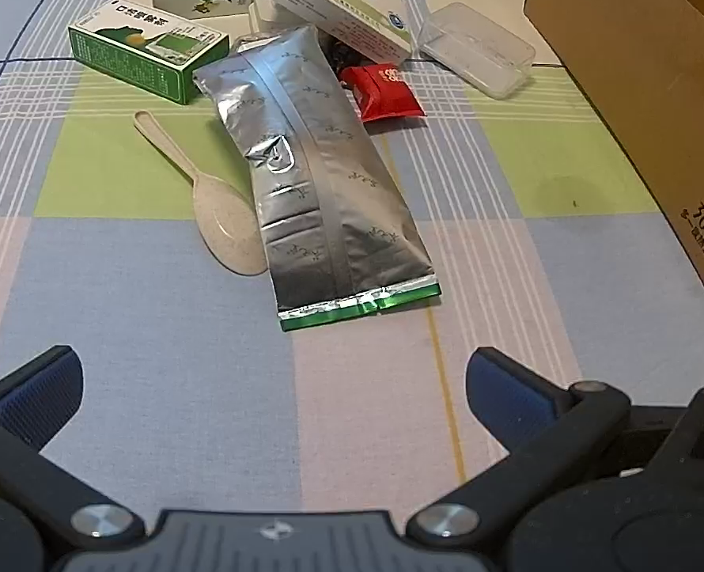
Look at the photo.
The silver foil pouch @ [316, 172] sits 11.4 in from the camera.
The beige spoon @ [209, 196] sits 12.9 in from the camera.
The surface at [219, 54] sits 15.3 in from the camera.
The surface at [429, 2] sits 20.0 in from the camera.
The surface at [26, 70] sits 15.2 in from the camera.
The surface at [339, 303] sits 11.4 in from the camera.
